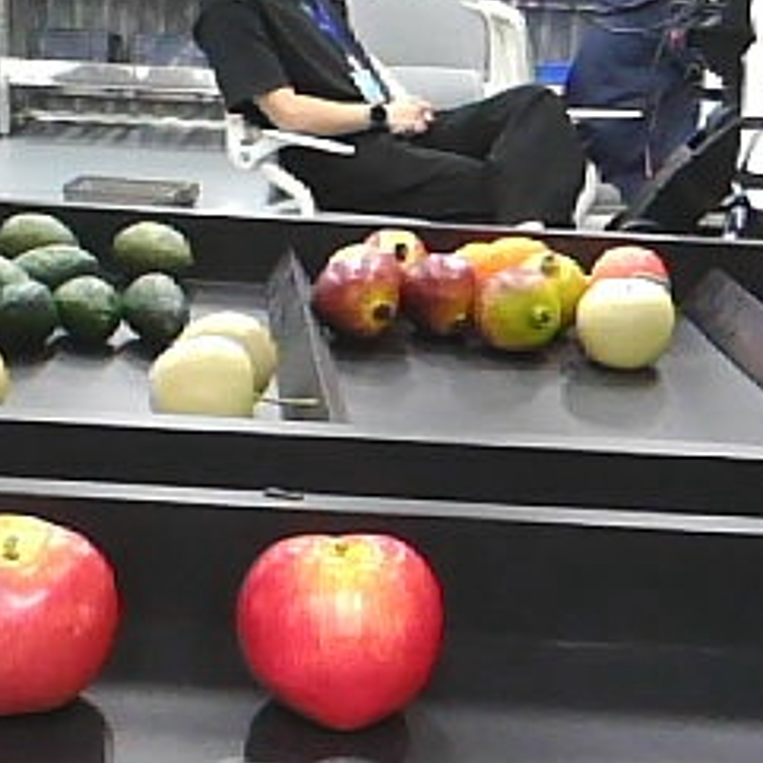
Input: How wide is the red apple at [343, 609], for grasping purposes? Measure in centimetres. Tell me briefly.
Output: The true width of the red apple at [343, 609] is 9.5 centimetres.
